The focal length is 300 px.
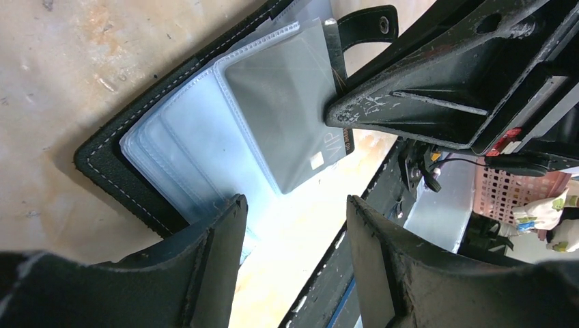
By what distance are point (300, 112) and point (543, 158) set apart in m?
0.29

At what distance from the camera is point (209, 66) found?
0.395 ft

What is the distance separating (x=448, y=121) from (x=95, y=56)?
166 millimetres

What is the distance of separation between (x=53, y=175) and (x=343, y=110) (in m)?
0.12

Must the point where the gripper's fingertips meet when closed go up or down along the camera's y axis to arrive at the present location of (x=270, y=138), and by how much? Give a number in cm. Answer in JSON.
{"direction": "up", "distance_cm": 3.2}

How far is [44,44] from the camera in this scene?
0.289 feet

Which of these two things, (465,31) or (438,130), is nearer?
(465,31)

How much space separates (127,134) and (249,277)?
4.56 inches

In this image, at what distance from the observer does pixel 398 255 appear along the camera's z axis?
76mm

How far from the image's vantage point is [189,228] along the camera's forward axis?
3.92 inches

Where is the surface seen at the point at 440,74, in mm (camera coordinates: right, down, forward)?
(70, -43, 141)

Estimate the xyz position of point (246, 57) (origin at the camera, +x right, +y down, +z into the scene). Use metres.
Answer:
(-0.020, -0.045, 0.125)

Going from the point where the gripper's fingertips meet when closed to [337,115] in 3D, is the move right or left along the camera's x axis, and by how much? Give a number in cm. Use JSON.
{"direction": "right", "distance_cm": 2.2}

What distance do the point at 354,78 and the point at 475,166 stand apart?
747mm

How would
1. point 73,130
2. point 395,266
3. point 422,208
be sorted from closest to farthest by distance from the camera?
point 395,266, point 73,130, point 422,208

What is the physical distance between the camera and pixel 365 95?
5.71 inches

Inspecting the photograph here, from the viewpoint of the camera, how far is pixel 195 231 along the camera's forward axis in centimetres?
9.5

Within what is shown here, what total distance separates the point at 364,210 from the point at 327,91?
0.07 metres

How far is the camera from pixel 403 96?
145mm

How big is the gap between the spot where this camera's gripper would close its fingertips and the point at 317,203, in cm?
7.8

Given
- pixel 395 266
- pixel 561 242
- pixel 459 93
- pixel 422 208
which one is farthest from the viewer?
pixel 561 242

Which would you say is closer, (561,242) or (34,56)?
(34,56)

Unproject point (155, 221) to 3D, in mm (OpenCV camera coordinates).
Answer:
(-56, 23, 119)

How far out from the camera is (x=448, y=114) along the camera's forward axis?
159 mm

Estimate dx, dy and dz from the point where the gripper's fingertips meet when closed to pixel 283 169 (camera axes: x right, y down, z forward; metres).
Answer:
(-0.006, -0.016, 0.016)

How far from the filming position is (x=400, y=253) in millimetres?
77

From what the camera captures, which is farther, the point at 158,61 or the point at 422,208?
the point at 422,208
